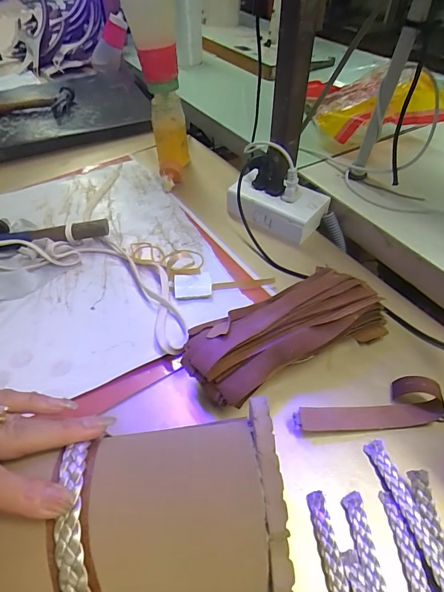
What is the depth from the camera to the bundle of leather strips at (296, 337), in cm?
34.5
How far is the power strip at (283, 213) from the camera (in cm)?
49.3
